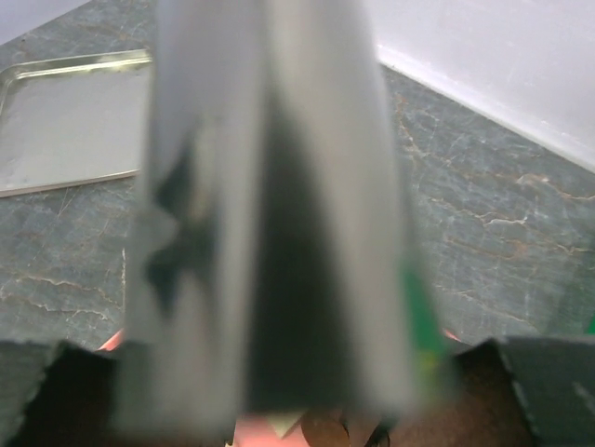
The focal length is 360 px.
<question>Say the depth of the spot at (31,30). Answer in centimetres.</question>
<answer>about 47.2 centimetres</answer>
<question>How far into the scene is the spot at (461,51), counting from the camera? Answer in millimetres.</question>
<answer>about 410 millimetres</answer>
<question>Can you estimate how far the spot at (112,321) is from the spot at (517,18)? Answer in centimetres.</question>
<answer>about 46.8 centimetres</answer>
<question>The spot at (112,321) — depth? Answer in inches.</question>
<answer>about 11.4 inches</answer>
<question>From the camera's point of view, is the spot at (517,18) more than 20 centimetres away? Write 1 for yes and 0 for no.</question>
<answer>1</answer>
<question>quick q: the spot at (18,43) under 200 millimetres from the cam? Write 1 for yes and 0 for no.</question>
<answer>0</answer>
